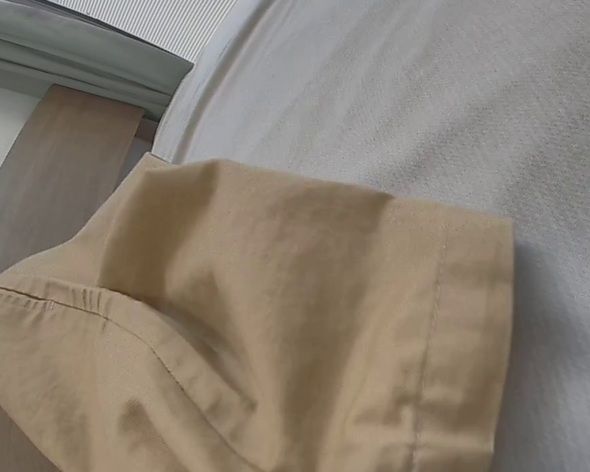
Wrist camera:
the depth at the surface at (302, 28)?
Approximately 334 millimetres.
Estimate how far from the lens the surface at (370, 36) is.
Approximately 213 millimetres.
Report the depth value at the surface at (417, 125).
Approximately 149 millimetres.
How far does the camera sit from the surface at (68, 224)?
Approximately 1030 millimetres.
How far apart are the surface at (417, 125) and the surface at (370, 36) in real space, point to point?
Approximately 102 millimetres.
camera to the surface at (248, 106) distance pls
Approximately 381 millimetres.
